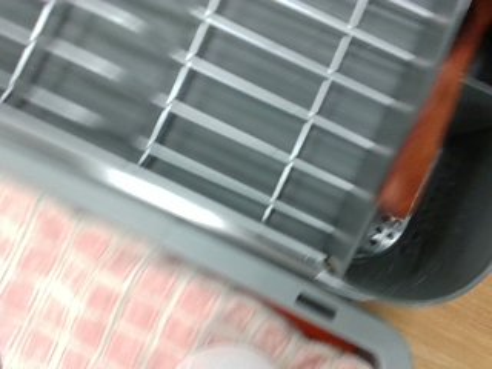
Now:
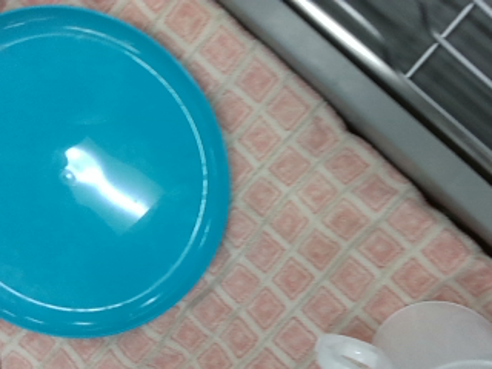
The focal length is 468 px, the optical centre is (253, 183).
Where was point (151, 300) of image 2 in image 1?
out of view
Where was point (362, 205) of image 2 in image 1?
[110, 281]
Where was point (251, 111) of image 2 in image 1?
out of view
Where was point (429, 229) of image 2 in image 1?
[175, 286]
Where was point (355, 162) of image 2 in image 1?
[96, 240]
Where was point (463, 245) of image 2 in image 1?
[211, 291]
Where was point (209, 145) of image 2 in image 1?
out of view
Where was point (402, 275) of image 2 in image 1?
[167, 337]
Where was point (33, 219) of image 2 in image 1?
out of view
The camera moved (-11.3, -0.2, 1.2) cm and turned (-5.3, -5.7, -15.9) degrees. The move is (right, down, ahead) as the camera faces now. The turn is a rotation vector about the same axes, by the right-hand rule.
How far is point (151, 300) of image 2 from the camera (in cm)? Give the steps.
Same point in image 1: out of view, so can't triangulate
Depth ≈ 25.9 cm
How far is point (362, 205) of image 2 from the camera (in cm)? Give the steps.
Same point in image 1: (110, 281)
Lens distortion: small
With the camera's turn undone = (110, 281) rotated by (5.3, 5.7, 15.9) degrees = (146, 200)
Disparity in x = 146 - 362 = -216 px
Pixels from centre = 146 - 253 = -107 px
Depth = (focal length * move right - pixels from centre * move ahead) / disparity = (468 * (-11.3) - (-107) * 1.2) / (-216) = (-5288.4 - (-128.4)) / (-216) = -5160 / (-216) = 23.9 cm
